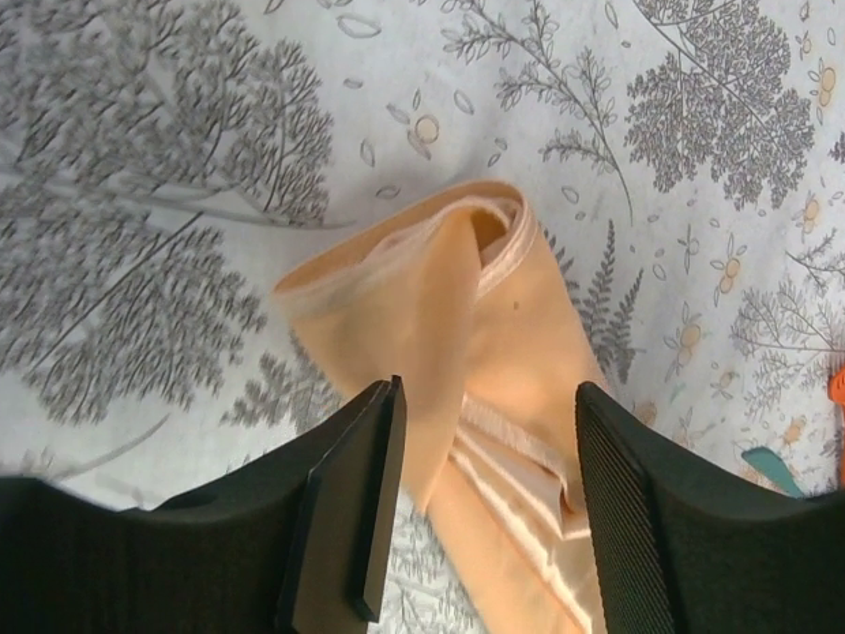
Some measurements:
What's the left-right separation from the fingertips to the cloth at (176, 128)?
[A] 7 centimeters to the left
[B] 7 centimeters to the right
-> A
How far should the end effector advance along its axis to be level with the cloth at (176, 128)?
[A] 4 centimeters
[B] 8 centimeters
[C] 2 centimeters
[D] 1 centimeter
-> A
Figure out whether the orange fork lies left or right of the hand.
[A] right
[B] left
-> A
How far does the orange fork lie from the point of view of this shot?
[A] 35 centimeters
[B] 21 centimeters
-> A
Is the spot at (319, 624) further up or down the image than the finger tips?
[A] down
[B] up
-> A
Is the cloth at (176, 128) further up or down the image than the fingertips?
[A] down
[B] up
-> B
